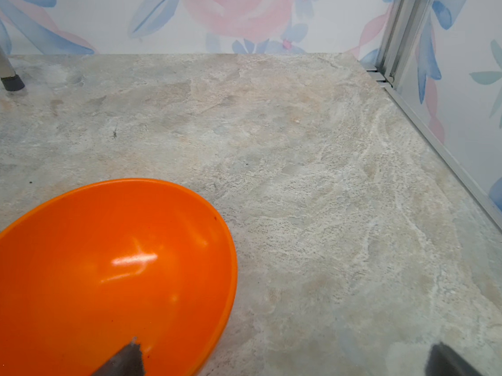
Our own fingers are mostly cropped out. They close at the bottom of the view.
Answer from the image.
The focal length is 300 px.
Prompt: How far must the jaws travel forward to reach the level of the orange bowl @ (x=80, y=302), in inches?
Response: 2in ahead.

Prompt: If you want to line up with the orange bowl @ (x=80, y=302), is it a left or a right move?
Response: Left, as far as I can tell.

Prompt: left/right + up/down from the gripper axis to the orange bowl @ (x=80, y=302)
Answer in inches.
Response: Move 4in left and 1in down.

